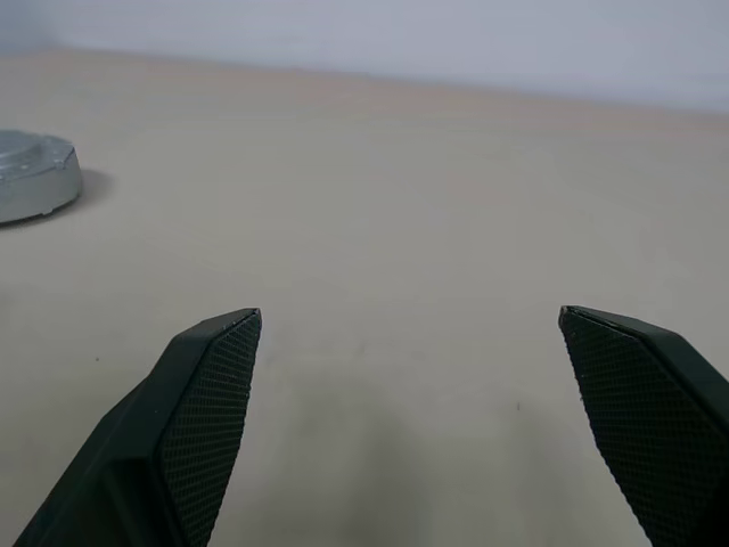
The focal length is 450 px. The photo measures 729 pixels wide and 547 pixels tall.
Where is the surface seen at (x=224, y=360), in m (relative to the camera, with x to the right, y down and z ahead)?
(-0.025, 0.015, 0.081)

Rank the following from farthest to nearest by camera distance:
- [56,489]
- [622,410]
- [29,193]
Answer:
1. [29,193]
2. [622,410]
3. [56,489]

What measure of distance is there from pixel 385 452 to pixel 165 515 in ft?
0.325

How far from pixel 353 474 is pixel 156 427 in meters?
0.096

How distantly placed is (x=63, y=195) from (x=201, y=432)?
27.8 centimetres

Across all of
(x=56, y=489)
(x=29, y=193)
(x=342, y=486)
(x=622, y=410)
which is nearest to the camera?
(x=56, y=489)

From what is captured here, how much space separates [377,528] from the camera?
0.422ft

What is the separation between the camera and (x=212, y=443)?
0.242ft

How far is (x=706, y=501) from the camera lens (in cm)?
6.1

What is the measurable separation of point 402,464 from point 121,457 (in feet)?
0.353

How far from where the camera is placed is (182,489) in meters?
0.063

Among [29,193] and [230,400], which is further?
[29,193]

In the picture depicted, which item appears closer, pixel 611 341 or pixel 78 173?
pixel 611 341

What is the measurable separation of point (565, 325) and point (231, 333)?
7.3cm

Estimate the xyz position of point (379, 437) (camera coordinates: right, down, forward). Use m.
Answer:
(0.006, 0.055, 0.154)

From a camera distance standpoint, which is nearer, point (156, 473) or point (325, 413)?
point (156, 473)

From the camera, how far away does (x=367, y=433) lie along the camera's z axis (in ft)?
0.508

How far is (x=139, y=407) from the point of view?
6.3cm

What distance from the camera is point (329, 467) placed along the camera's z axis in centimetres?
14.3

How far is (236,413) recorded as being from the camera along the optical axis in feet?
0.286

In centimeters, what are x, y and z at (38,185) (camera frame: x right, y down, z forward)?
(-19.3, -5.6, 26.4)

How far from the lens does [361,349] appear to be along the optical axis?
0.188 metres
